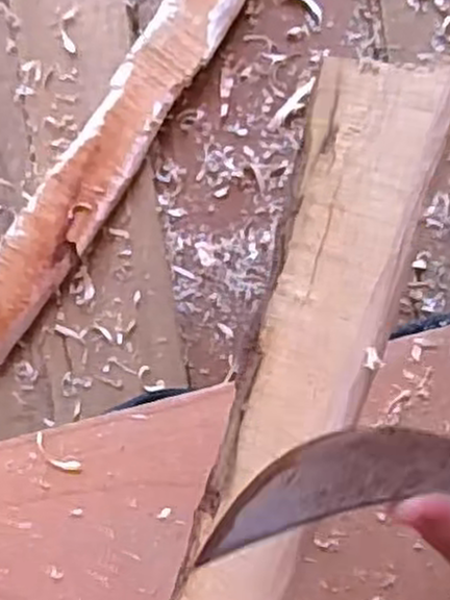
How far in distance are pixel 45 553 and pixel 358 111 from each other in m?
0.23

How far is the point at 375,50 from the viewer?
2.026ft

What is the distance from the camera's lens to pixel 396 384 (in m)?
0.37

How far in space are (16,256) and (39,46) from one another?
15.7 cm

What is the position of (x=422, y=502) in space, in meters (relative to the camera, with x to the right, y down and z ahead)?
(0.062, 0.063, 0.239)

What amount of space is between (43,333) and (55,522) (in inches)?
10.55

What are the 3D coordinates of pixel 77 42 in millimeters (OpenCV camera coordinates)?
(-105, -181, 627)

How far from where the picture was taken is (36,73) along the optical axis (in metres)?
0.63

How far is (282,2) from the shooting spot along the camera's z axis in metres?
0.63

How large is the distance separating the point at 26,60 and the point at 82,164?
0.303ft

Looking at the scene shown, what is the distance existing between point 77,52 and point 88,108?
40mm

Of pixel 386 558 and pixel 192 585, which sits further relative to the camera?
pixel 386 558

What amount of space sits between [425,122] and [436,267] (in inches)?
14.92

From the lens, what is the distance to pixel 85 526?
35.6cm

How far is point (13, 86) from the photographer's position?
0.63m

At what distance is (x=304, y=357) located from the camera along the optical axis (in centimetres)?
24.0

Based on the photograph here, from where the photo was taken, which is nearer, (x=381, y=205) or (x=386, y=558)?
(x=381, y=205)

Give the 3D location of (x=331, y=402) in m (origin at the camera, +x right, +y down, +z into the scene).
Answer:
(0.031, 0.030, 0.231)

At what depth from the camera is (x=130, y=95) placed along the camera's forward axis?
0.60 meters

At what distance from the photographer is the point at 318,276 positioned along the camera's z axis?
0.24m
